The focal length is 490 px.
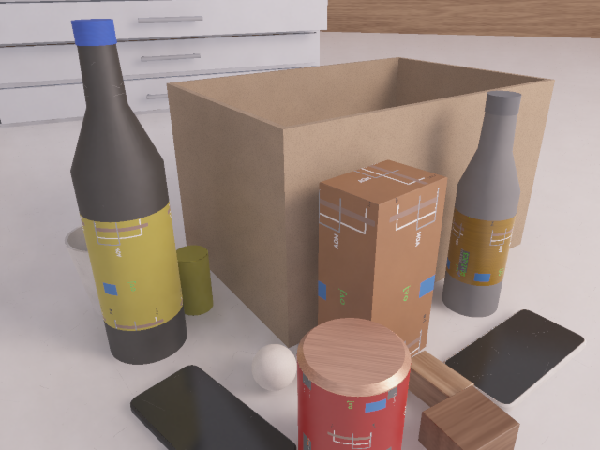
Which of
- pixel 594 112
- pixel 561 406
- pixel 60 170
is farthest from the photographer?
pixel 594 112

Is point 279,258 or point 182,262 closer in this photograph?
point 279,258

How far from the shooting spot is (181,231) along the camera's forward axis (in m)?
0.725

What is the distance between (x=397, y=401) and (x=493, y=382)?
17.1 cm

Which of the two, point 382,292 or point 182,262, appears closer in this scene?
point 382,292

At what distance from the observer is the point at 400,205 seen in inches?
14.90

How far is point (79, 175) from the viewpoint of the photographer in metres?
0.394

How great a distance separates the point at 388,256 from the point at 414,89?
17.67 inches

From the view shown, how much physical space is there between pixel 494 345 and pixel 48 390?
41.5cm

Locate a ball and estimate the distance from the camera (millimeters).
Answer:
[274, 367], 417 millimeters

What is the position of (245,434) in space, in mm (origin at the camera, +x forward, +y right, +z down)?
(385, -43, 163)

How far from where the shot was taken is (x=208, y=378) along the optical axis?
441 millimetres

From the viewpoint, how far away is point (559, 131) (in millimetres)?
1189

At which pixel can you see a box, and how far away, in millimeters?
(381, 247), 379 millimeters

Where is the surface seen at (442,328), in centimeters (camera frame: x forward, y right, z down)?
(51.4, 14.8, 10.8)

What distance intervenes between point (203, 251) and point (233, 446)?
0.213 m

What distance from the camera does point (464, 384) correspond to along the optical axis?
1.336 feet

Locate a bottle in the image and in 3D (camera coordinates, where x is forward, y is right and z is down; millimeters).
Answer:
(485, 214), at (480, 180, -10)

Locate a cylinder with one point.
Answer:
(195, 279)

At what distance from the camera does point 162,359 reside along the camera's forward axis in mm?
475

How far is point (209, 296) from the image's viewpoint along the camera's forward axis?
54.0 centimetres
